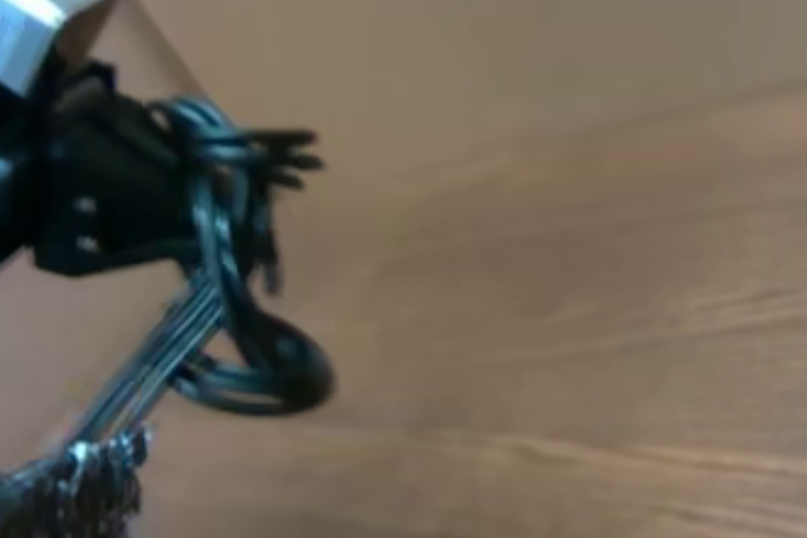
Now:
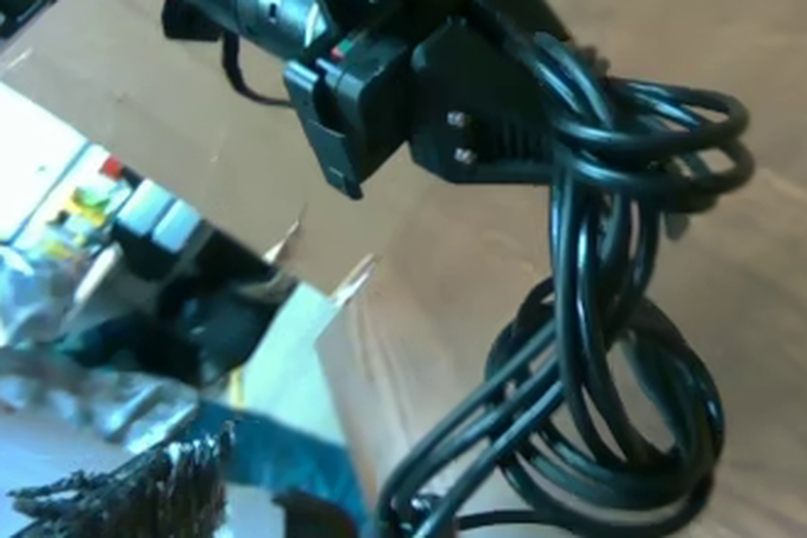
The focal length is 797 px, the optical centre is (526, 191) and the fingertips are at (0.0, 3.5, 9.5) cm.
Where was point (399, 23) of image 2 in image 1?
[25, 137]
